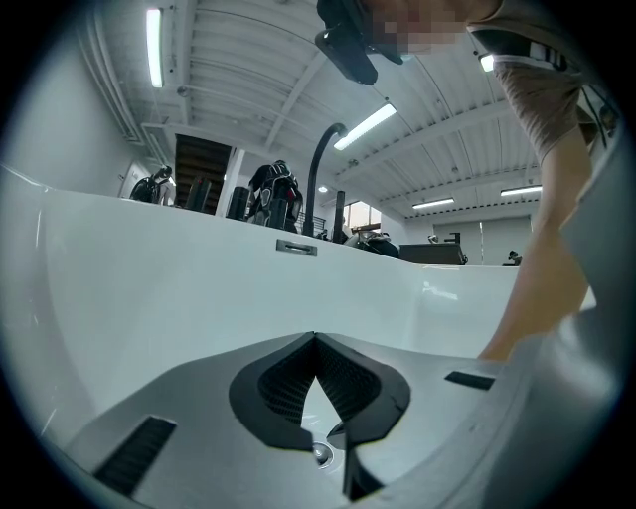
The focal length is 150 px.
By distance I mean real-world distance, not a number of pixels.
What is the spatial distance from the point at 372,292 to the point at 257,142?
3.340 metres

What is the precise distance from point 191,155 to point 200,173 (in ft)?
1.579

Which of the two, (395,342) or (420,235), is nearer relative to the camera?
(395,342)

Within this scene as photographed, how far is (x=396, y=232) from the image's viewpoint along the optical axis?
575.3 cm

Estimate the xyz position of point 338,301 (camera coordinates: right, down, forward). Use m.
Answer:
(0.058, 0.139, 0.429)

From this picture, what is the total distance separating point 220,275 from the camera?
0.272 metres

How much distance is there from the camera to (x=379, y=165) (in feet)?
9.791

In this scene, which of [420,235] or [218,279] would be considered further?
[420,235]

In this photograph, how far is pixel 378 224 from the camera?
565.5 cm

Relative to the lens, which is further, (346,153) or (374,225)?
(374,225)

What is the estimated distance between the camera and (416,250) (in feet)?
3.433

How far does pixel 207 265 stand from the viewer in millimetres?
259

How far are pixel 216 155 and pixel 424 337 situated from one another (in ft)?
14.211

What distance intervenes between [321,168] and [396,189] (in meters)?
2.213

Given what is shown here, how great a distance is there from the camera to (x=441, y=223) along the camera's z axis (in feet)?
14.931

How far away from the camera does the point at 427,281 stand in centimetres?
67.8

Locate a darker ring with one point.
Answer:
[322, 454]

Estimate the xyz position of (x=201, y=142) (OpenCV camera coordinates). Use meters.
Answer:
(-2.455, -2.351, 2.223)
